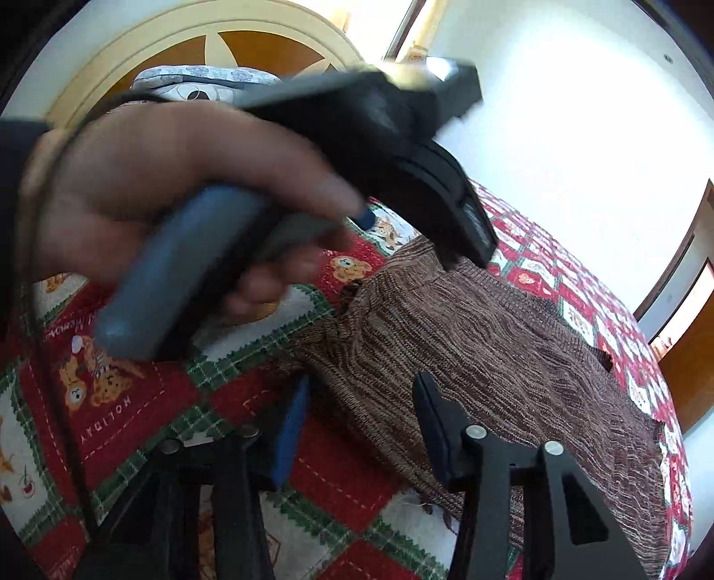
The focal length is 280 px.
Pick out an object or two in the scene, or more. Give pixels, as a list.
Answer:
- headboard [201, 40]

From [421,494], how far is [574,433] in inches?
5.60

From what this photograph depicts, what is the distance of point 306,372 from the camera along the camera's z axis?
0.411ft

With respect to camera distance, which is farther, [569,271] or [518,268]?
[569,271]

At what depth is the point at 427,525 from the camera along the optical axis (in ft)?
0.281

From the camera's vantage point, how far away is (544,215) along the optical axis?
5.458 feet

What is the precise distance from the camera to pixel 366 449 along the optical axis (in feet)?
0.350

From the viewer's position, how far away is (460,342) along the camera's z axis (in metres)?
0.172

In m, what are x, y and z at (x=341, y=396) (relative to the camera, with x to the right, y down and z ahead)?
(-0.008, 0.040, 0.118)

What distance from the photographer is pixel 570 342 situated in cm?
23.0

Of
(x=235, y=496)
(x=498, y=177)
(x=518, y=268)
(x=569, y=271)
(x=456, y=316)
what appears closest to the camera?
(x=235, y=496)

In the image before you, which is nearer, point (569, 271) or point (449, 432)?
point (449, 432)

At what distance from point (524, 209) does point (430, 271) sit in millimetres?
2064

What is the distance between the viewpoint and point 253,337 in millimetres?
130

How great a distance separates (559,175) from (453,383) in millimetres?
2209

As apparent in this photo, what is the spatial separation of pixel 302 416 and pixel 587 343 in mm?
368

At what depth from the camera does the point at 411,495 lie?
0.096m

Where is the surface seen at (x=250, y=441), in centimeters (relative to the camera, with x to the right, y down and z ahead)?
(-3.2, 4.0, 6.9)
